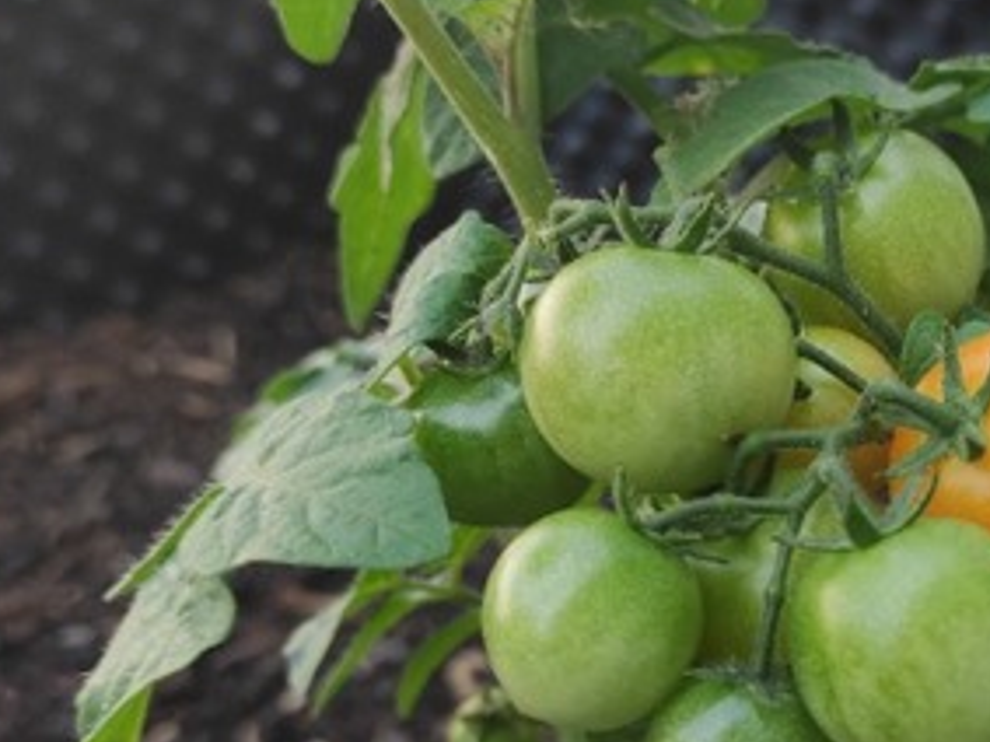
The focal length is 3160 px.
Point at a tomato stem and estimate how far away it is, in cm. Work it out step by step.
Location: (820, 281)
Opposite edges: (732, 229), (900, 337)
Span in pixels = √((900 - 732)² + (337 - 229)²) = 200 px
Physical span ≈ 2.9 cm
Depth = focal length · physical span / span in pixels = 3160 · 2.9 / 200 = 45.8 cm
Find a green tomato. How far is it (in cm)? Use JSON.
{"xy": [925, 649], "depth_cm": 40.0}
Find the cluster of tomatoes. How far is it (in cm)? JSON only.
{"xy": [823, 586], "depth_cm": 41.1}
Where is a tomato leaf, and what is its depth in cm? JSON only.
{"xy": [120, 722], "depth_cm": 42.4}
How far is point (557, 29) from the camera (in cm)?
51.1
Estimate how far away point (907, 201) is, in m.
0.459
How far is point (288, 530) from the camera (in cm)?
40.7
